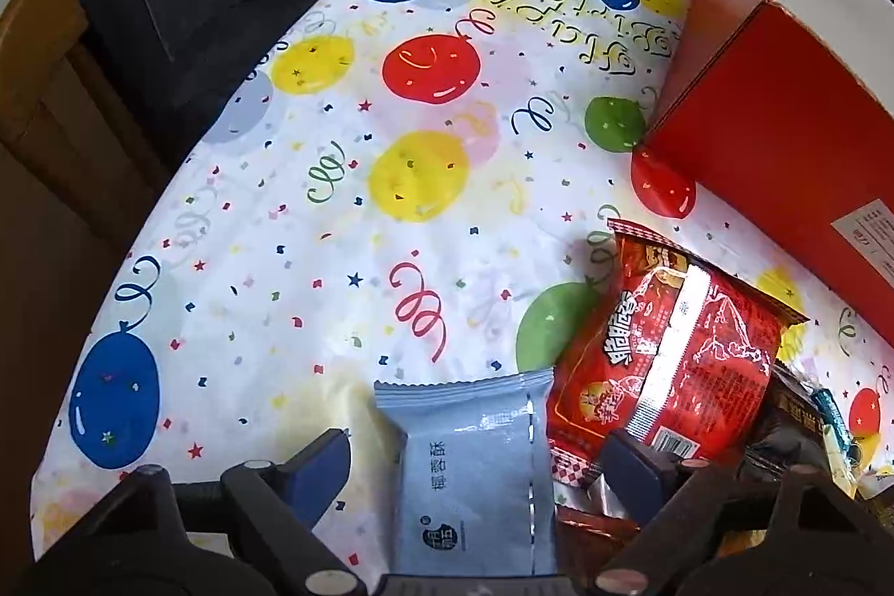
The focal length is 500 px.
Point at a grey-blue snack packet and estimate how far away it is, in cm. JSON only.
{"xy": [477, 512], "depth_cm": 15.5}
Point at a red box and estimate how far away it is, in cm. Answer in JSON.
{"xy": [804, 100], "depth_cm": 15.6}
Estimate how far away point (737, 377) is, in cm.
17.3
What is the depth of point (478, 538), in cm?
15.3
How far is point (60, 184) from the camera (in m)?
0.274
